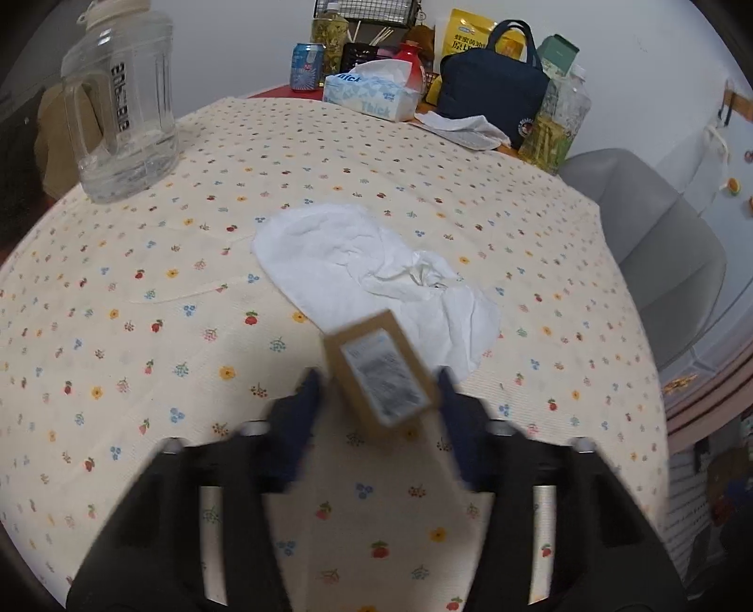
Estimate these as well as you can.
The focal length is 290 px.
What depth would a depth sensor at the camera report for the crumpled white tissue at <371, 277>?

Measured from the camera, the crumpled white tissue at <371, 277> is 0.157 m away.

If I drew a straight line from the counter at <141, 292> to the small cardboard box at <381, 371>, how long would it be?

The straight-line distance between the counter at <141, 292> and the small cardboard box at <381, 371> is 0.149 m.

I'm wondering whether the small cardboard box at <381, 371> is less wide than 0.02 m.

no

